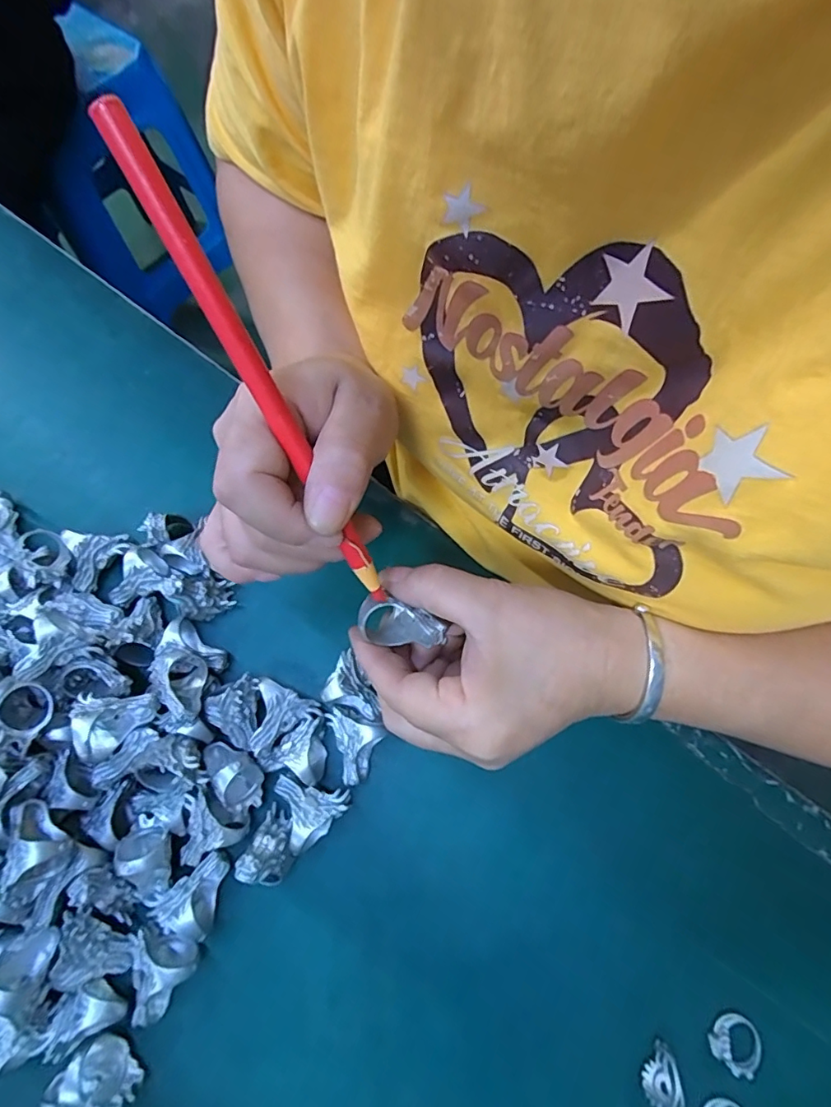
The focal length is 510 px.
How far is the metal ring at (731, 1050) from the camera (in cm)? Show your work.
Edges: (735, 1011), (735, 1078)
True size across the line of sight: about 3.0 cm
Apparent size = 1078 - 1011 = 67 px
Depth = focal length * true size / apparent size = 510 * 3.0 / 67 = 22.8 cm
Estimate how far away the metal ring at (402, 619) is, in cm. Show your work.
Edges: (357, 622), (447, 625)
True size across the line of sight: about 4.0 cm
Apparent size = sqrt((447 - 357)^2 + (625 - 622)^2) = 90 px
Depth = focal length * true size / apparent size = 510 * 4.0 / 90 = 22.7 cm
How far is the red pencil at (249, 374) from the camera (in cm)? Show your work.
Edges: (98, 97), (385, 600)
True size across the line of sight: about 19.5 cm
Apparent size = sqrt((385 - 98)^2 + (600 - 97)^2) = 579 px
Depth = focal length * true size / apparent size = 510 * 19.5 / 579 = 17.2 cm
